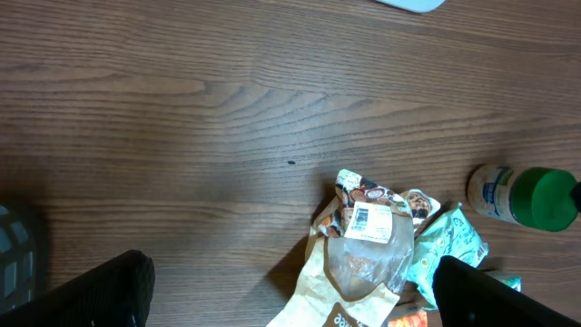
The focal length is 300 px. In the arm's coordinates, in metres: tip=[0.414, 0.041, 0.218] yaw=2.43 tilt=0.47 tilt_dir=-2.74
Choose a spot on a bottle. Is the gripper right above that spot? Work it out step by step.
Bottle: at (529, 196)
Going straight down, the gripper lands at: (243, 188)
Offset right in the picture: about 0.290 m
Offset up in the picture: about -0.007 m
Picture right, in the arm's axes = (cos(yaw), sin(yaw)) = (cos(2.43), sin(2.43)) = (-0.757, 0.653)
Picture up, in the arm's axes = (-sin(yaw), cos(yaw)) = (-0.653, -0.757)
Move = offset right * picture right + offset up * picture up = 0.290 * (-0.757, 0.653) + (-0.007) * (-0.653, -0.757) = (-0.215, 0.195) m
Goal = tip + move = (0.414, 0.041) + (-0.215, 0.195) = (0.199, 0.236) m
Length of the move = sqrt((-0.215)^2 + 0.195^2) = 0.290 m
Lined up (within 0.02 m)? 0.290 >= 0.02, so no
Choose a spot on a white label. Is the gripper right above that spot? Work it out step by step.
White label: at (369, 226)
Going straight down, the gripper lands at: (243, 188)
Offset right in the picture: about 0.121 m
Offset up in the picture: about -0.034 m
Picture right, in the arm's axes = (cos(yaw), sin(yaw)) = (cos(2.43), sin(2.43)) = (-0.757, 0.653)
Picture up, in the arm's axes = (-sin(yaw), cos(yaw)) = (-0.653, -0.757)
Move = offset right * picture right + offset up * picture up = 0.121 * (-0.757, 0.653) + (-0.034) * (-0.653, -0.757) = (-0.069, 0.105) m
Goal = tip + move = (0.414, 0.041) + (-0.069, 0.105) = (0.345, 0.146) m
Length of the move = sqrt((-0.069)^2 + 0.105^2) = 0.126 m
Lined up (within 0.02 m)? 0.126 >= 0.02, so no
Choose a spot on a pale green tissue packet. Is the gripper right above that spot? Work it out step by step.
Pale green tissue packet: at (450, 237)
Going straight down, the gripper lands at: (243, 188)
Offset right in the picture: about 0.242 m
Offset up in the picture: about -0.061 m
Picture right, in the arm's axes = (cos(yaw), sin(yaw)) = (cos(2.43), sin(2.43)) = (-0.757, 0.653)
Picture up, in the arm's axes = (-sin(yaw), cos(yaw)) = (-0.653, -0.757)
Move = offset right * picture right + offset up * picture up = 0.242 * (-0.757, 0.653) + (-0.061) * (-0.653, -0.757) = (-0.143, 0.204) m
Goal = tip + move = (0.414, 0.041) + (-0.143, 0.204) = (0.271, 0.245) m
Length of the move = sqrt((-0.143)^2 + 0.204^2) = 0.249 m
Lined up (within 0.02 m)? 0.249 >= 0.02, so no
